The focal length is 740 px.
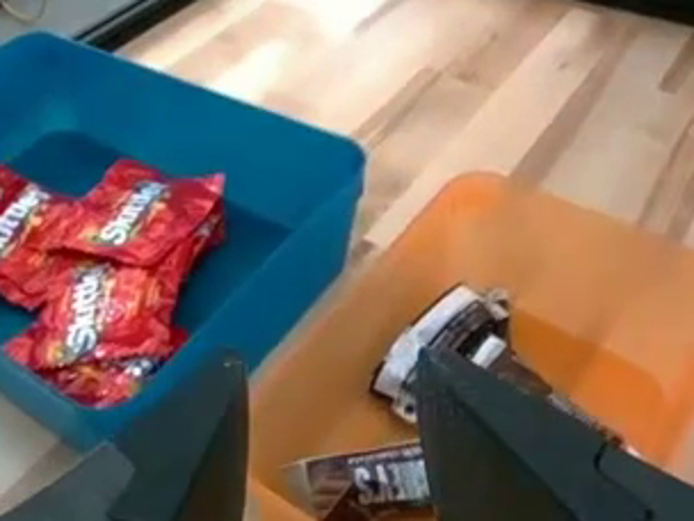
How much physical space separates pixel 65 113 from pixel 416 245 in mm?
276

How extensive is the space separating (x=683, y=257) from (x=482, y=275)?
92mm

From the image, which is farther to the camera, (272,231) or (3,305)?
(272,231)

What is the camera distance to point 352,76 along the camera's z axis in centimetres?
52.8

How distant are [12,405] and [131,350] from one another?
2.57 inches

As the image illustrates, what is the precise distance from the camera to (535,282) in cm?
36.6

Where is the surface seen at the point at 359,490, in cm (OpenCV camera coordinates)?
(0.4, 8.9, 28.9)

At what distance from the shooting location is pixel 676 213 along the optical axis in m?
0.427

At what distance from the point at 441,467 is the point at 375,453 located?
0.683ft

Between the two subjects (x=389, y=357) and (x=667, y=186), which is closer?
(x=389, y=357)

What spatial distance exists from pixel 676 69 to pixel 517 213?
26.2cm

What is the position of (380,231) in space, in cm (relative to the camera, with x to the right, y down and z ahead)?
(1.7, -1.6, 41.5)

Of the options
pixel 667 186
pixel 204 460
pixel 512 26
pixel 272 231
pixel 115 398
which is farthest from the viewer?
pixel 512 26

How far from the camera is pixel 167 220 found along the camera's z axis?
0.386 meters

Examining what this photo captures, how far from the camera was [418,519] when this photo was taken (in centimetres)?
29.3

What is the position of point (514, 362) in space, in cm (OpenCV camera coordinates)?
(7.1, 4.4, 32.8)

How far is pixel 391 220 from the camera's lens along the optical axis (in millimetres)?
422

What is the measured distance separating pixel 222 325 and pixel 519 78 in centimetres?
32.5

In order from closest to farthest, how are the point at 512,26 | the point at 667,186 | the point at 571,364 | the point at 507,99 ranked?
the point at 571,364 < the point at 667,186 < the point at 507,99 < the point at 512,26

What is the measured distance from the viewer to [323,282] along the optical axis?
1.232ft

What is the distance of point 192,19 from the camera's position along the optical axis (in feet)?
1.942

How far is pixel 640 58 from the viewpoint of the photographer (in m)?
0.544

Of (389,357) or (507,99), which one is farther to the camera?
(507,99)
